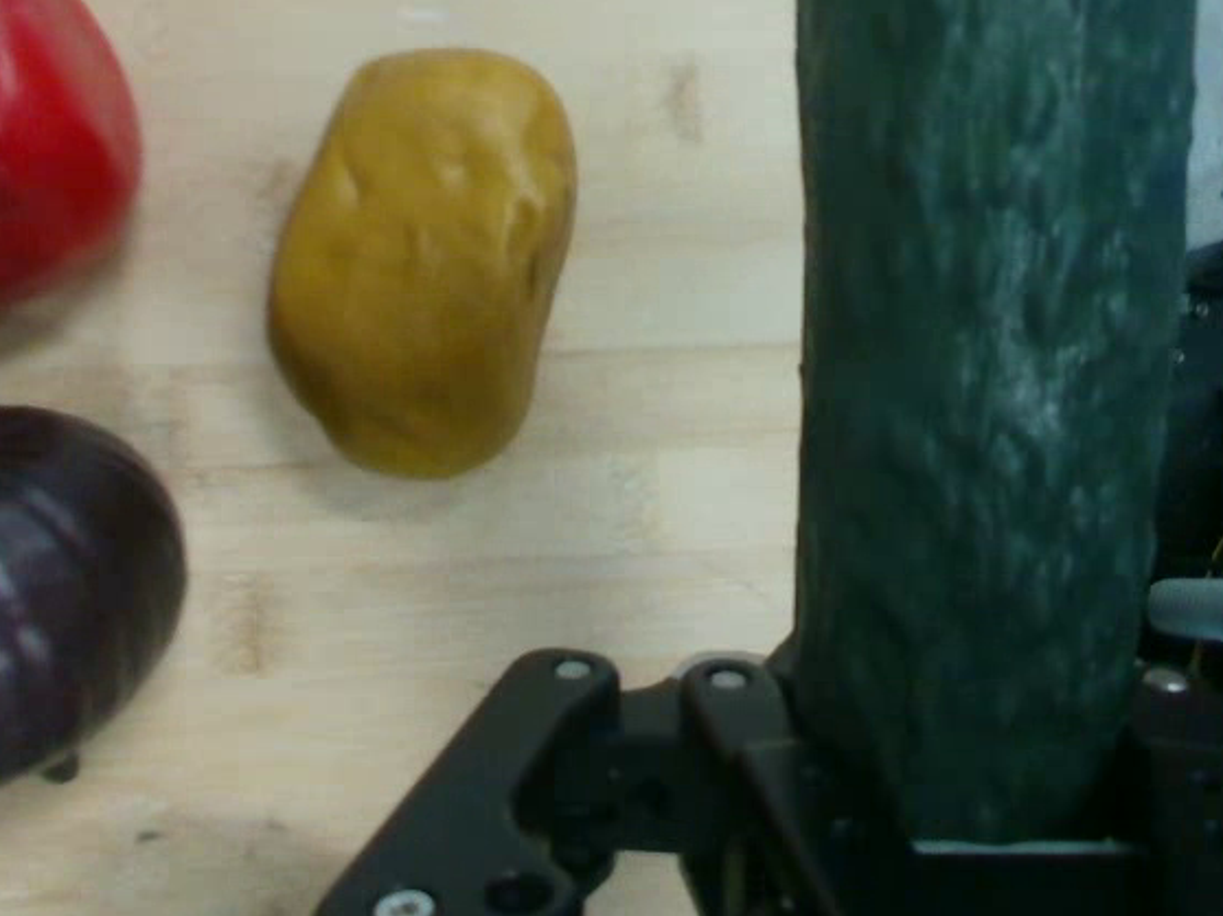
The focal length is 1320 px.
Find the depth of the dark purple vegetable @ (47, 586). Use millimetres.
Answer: 240 millimetres
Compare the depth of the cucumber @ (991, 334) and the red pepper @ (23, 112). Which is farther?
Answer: the red pepper
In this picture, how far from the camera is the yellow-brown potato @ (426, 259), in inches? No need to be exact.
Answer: 11 inches
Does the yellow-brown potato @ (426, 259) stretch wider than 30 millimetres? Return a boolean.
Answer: true
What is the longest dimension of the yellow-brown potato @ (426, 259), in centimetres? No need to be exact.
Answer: 9 centimetres
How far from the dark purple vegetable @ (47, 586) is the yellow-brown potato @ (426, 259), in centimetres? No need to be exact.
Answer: 9 centimetres
